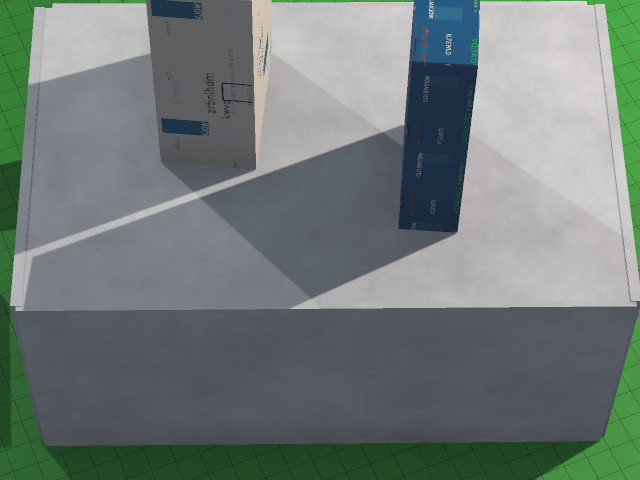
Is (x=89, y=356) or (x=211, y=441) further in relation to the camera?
(x=211, y=441)

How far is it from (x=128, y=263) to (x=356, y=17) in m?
0.247

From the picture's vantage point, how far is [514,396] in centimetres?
131.9

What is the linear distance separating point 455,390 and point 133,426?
219mm

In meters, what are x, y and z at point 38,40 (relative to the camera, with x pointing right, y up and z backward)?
(-0.189, 0.134, -1.338)

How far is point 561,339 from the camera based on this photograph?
125.9 cm

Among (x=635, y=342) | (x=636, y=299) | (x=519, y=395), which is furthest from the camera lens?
(x=635, y=342)

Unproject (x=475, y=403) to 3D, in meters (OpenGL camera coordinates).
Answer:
(0.104, -0.109, -1.326)

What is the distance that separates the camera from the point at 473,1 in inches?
44.96

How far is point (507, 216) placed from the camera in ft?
4.144

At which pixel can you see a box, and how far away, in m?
(438, 112), 1.153 m

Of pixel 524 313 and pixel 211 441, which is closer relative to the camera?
pixel 524 313

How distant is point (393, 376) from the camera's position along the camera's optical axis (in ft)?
4.247

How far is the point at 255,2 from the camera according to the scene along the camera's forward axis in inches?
46.00

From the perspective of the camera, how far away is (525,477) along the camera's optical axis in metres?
1.358

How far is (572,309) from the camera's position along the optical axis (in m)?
1.229

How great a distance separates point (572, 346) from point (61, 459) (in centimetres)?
36.0

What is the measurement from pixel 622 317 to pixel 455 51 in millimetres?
223
